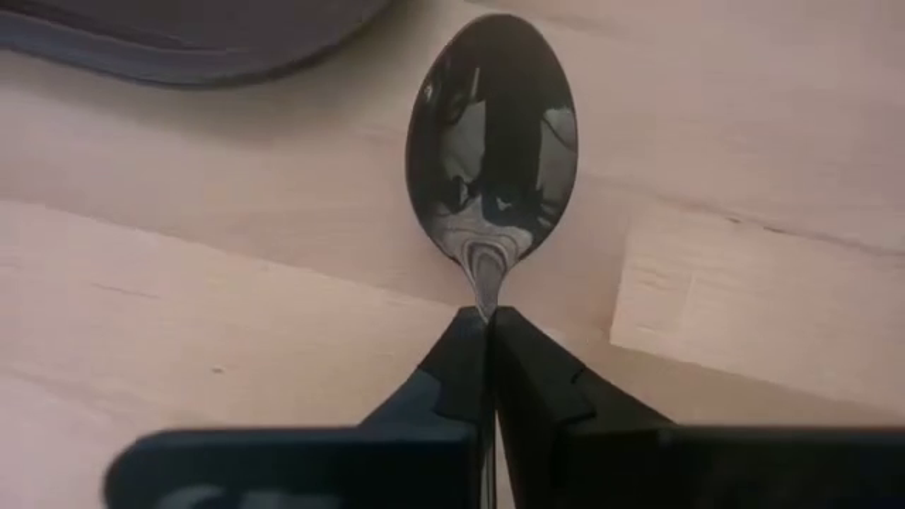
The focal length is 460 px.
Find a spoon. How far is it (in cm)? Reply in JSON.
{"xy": [492, 142], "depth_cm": 10.7}
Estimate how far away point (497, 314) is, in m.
0.10
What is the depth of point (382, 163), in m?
0.13
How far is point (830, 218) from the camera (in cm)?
12.6
